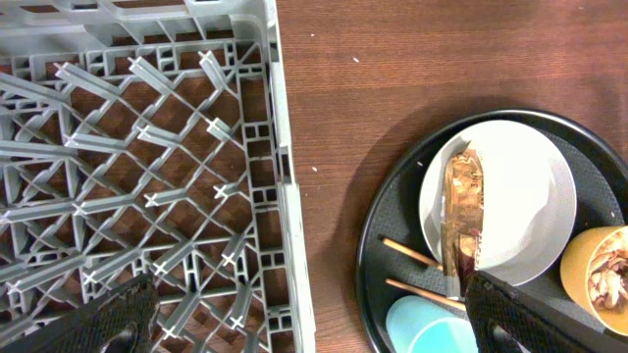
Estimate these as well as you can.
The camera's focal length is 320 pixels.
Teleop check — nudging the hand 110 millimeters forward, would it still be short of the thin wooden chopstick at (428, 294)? yes
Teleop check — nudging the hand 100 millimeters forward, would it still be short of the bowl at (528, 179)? yes
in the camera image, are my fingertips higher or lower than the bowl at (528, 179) lower
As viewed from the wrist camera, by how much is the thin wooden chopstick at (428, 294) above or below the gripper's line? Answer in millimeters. down by 205
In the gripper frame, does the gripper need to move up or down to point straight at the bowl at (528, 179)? down
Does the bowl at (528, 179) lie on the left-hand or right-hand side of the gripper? right
